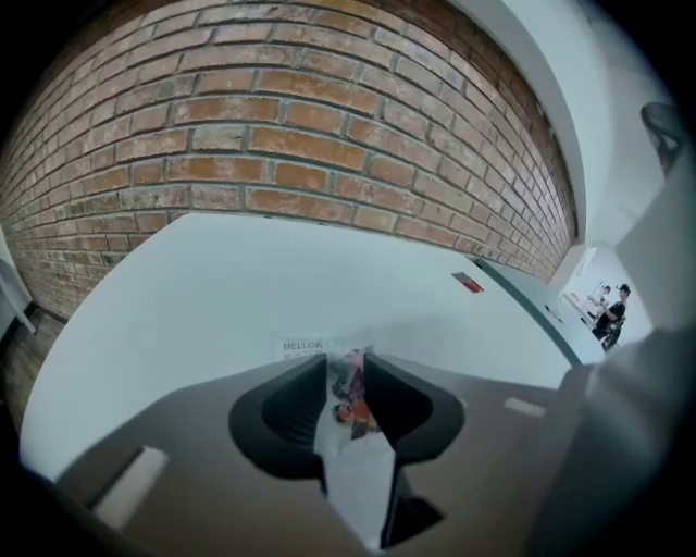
(1) Who is nearer to the camera, the surface at <362, 275> or the surface at <327, 236>?
Solution: surface at <362, 275>
(2) What distance separates the surface at <306, 162> from the camera? I need it in mm. Number only.
Solution: 270
(3) Distance of the surface at <469, 273> from the lens? I need it in mm. Number only.
Solution: 365
(4) Less than 100 mm between the lens and the surface at <357, 270>? Yes or no?
Solution: no
(5) Going by depth from the camera, is the surface at <465, 305> the nearer one relative to the surface at <448, 250>? Yes or no?
Solution: yes
(6) In three-dimensional space, how far apart are the surface at <448, 250> and the surface at <465, 305>? I need it in mm. Number only.
Solution: 306
(7) Give the 3D distance separating the surface at <327, 236> and the surface at <306, 162>. I need it in mm. Number only.
Solution: 152
